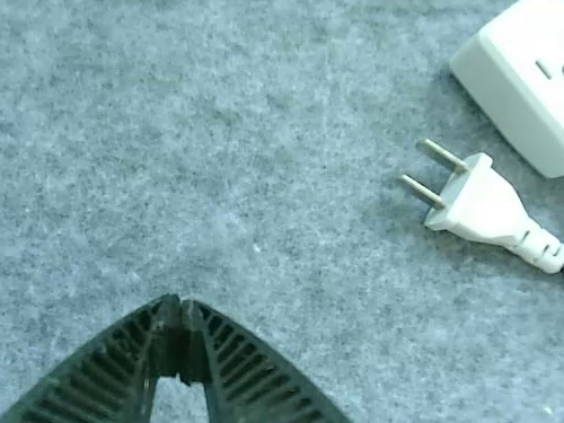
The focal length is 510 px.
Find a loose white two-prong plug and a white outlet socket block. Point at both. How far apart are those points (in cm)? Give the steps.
Loose white two-prong plug: at (476, 206), depth: about 14.0 cm
White outlet socket block: at (521, 75), depth: about 13.8 cm
Gap across the image: about 3.7 cm
Depth gap = 14.0 - 13.8 = 0.2 cm
Straight-line distance = sqrt(gap across the image^2 + depth gap^2) = sqrt(3.7^2 + 0.2^2) = 3.7 cm
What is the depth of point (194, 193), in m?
0.150
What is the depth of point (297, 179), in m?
0.152
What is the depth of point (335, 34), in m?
0.161
